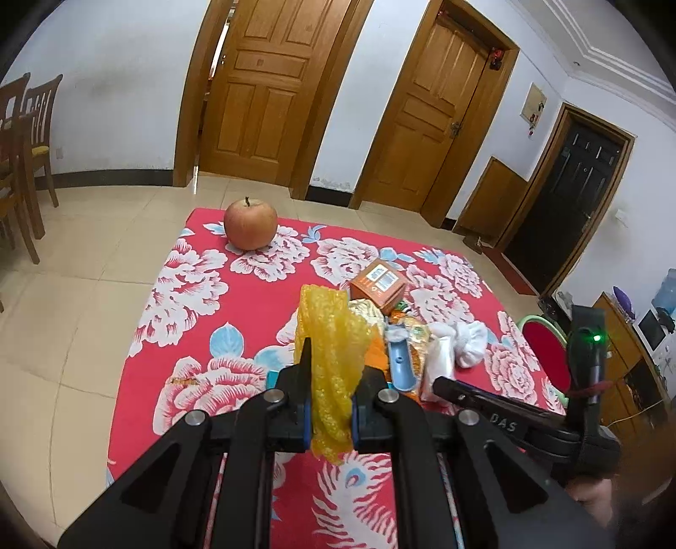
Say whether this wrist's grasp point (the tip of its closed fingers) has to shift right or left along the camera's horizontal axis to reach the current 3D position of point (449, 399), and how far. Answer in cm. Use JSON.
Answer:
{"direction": "right", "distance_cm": 9.9}

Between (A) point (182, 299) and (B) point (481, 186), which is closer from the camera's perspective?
(A) point (182, 299)

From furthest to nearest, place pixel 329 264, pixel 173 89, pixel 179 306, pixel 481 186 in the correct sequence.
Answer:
1. pixel 481 186
2. pixel 173 89
3. pixel 329 264
4. pixel 179 306

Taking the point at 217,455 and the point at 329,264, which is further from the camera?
the point at 329,264

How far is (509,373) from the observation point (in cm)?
28.9

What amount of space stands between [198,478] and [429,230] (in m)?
2.370

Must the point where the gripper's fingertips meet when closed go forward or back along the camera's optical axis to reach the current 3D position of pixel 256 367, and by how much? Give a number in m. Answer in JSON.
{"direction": "forward", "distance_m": 0.074}

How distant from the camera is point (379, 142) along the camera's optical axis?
167.1 centimetres

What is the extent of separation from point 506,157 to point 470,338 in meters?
2.580

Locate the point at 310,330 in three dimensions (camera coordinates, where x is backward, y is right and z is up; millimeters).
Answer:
(-108, -10, -22)

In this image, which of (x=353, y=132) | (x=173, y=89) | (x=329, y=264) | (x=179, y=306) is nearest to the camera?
(x=179, y=306)

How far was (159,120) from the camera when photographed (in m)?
1.143

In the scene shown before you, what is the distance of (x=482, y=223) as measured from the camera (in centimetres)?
240.2

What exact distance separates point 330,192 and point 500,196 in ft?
5.843

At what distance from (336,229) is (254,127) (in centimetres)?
168.0

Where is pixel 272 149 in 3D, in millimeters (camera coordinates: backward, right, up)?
(-1741, -471, 981)

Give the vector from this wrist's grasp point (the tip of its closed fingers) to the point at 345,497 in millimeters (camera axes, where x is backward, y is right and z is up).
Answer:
(-8, 8, -122)

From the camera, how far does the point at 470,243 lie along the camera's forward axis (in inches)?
88.56

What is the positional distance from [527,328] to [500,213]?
2.455 meters

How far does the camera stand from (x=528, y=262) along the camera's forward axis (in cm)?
226.8

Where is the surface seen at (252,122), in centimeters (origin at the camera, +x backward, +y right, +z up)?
(-158.8, -60.6, 115.7)

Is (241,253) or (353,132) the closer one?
(241,253)

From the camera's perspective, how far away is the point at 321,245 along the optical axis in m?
0.384

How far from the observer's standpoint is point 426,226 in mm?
2277

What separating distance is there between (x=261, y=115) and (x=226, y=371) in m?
1.921

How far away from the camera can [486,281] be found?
1.809 metres

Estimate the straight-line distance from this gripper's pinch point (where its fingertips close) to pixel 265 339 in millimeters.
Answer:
121
